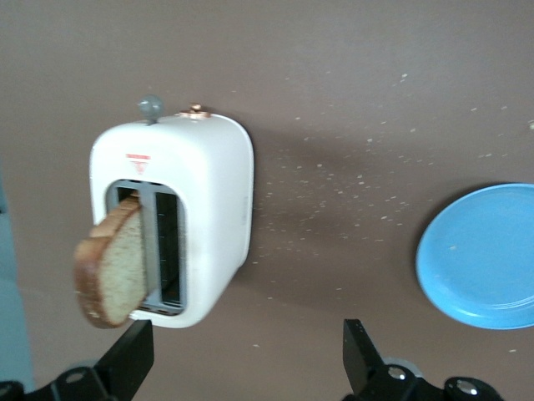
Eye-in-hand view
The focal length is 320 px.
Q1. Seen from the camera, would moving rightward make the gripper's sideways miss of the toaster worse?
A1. Yes

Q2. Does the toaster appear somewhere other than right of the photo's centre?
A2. Yes

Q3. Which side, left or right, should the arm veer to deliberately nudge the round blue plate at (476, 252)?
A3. Right

